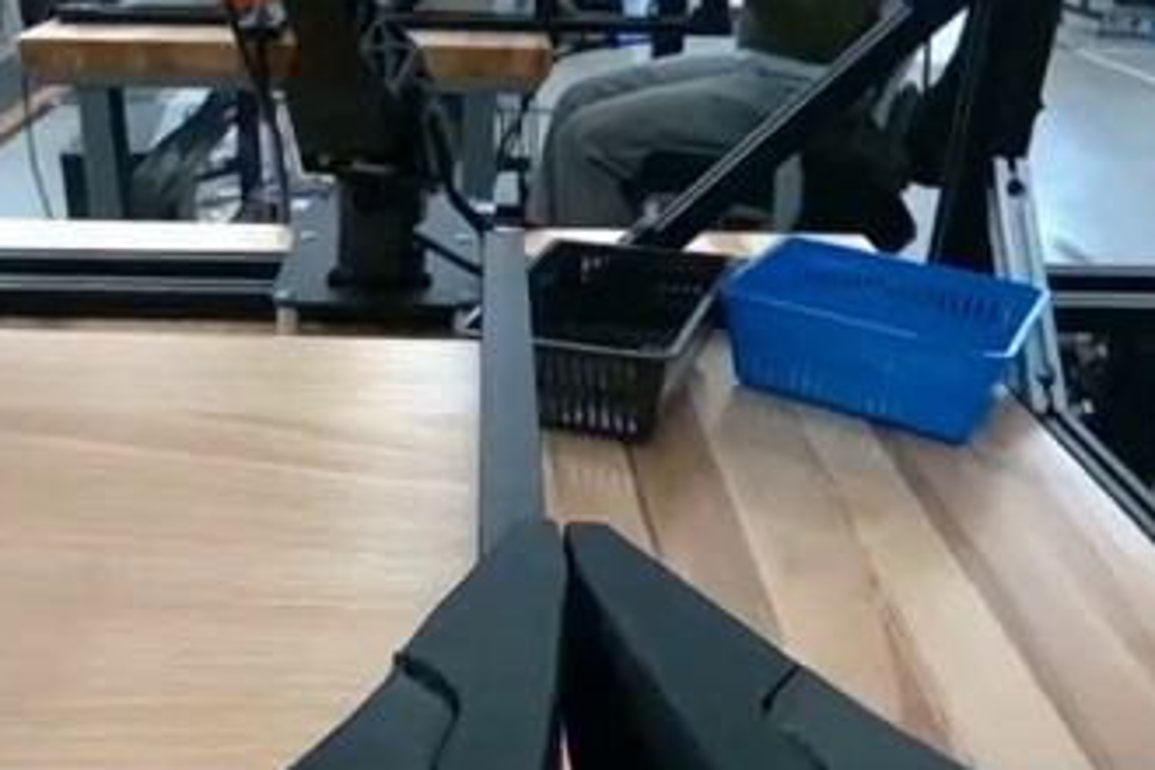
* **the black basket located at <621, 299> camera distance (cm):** 69.9
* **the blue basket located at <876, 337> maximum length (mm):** 150
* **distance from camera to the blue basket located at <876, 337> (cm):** 60.1
